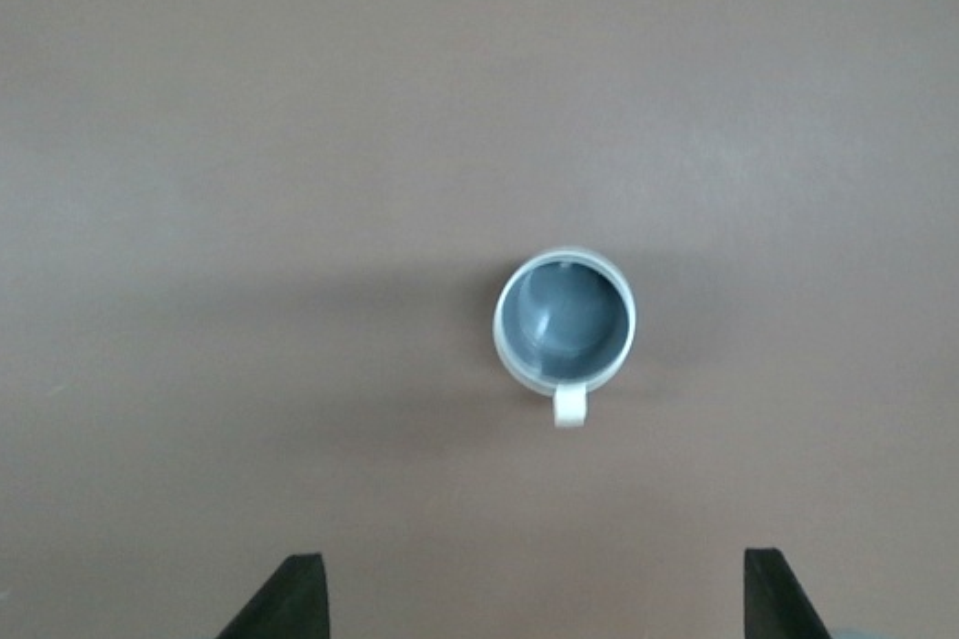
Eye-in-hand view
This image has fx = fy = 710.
The distance from the fingertips to the cup seen at (566,319) is 32.7 centimetres.
